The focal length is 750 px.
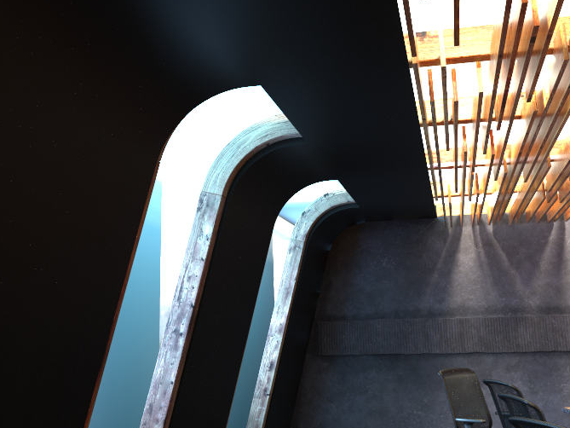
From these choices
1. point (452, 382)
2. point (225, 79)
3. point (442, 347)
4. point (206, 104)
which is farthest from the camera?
point (442, 347)

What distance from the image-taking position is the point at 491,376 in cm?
988

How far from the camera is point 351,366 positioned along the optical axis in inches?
405

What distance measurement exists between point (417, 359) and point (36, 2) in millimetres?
8225

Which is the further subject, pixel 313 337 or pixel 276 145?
pixel 313 337

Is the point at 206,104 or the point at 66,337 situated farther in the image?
the point at 206,104

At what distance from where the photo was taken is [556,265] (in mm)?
9887

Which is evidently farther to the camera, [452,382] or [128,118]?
[452,382]

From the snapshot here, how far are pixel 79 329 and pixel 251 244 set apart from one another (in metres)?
2.88

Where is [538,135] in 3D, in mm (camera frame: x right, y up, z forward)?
(1937, 597, 5697)

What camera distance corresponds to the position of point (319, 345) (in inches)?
410

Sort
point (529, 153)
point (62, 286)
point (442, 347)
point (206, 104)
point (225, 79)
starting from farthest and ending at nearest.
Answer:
point (442, 347)
point (206, 104)
point (529, 153)
point (225, 79)
point (62, 286)

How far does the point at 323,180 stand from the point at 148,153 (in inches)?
125

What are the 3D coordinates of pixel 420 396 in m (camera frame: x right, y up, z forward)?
(1.76, -2.34, 10.04)

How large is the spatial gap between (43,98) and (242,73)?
1.29m

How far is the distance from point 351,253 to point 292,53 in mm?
6825

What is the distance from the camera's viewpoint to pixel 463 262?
10149 millimetres

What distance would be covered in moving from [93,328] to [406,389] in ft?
22.0

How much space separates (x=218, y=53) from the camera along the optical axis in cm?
384

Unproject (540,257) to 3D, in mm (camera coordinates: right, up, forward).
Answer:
(3354, -566, 9942)

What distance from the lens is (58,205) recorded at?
3.52m

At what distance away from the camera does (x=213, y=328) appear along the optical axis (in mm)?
6198

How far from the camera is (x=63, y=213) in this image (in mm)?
3577
